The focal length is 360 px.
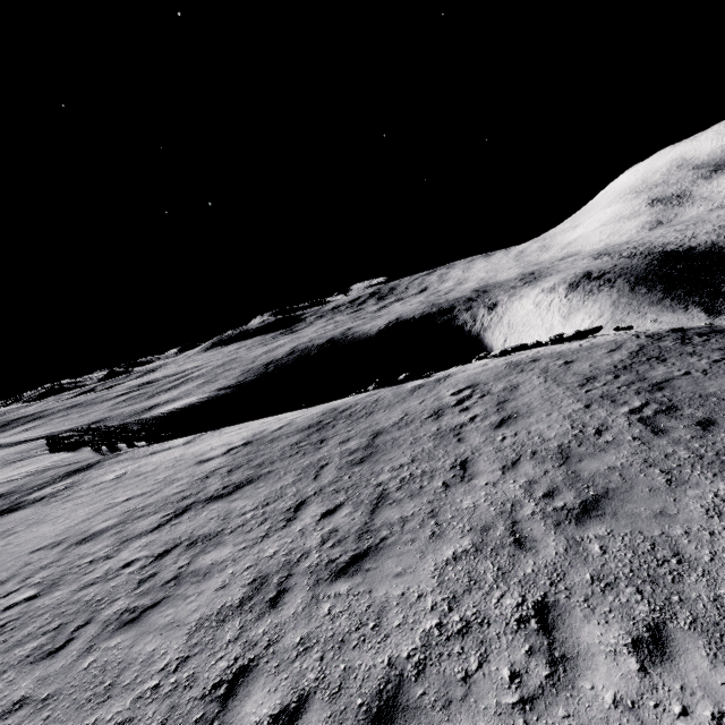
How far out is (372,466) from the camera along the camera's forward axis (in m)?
9.88

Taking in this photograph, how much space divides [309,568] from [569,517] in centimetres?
459

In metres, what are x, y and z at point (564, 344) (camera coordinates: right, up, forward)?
(10.08, 0.88, 18.08)

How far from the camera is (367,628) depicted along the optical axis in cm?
506

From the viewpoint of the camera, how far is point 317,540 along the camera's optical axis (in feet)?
24.1

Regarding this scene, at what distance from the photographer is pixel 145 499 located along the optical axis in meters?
12.5

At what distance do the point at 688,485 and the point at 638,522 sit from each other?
1333 mm

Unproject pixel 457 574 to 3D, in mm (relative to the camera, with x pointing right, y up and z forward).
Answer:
(1436, -3225, 5504)

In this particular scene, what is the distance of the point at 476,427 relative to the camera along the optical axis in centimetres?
1033

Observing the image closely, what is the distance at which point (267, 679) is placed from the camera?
4.76m

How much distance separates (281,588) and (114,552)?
234 inches

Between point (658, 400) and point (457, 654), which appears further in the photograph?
point (658, 400)

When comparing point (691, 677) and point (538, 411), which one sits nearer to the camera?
point (691, 677)

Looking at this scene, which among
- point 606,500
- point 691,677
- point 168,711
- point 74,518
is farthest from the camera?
point 74,518

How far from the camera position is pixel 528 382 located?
1273 centimetres

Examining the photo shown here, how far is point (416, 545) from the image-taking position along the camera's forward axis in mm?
6379

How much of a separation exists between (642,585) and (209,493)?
10.8m

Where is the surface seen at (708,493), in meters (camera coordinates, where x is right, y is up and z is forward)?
(5.44, -2.06, 5.70)

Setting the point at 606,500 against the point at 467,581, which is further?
the point at 606,500

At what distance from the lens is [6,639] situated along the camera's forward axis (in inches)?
282

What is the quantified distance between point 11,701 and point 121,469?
1310 centimetres

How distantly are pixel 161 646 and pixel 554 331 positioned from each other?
7531 centimetres

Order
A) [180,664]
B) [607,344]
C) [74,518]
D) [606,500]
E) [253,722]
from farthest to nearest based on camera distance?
[607,344]
[74,518]
[606,500]
[180,664]
[253,722]
